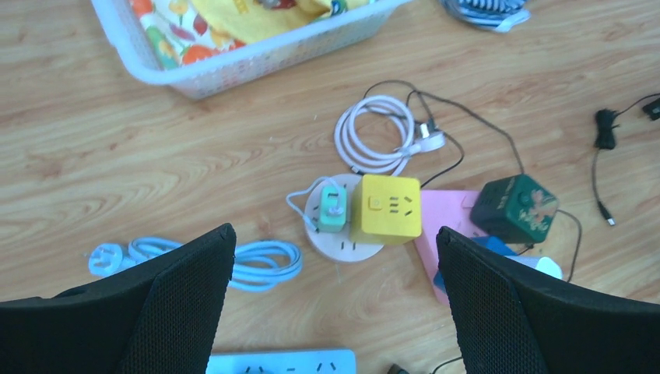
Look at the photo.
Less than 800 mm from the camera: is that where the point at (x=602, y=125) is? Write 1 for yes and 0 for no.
1
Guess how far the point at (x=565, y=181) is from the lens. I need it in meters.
0.453 m
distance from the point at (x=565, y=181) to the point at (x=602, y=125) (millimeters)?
109 mm
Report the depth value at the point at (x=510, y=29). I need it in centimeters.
52.1 cm
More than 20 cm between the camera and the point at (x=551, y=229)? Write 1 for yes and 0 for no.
1
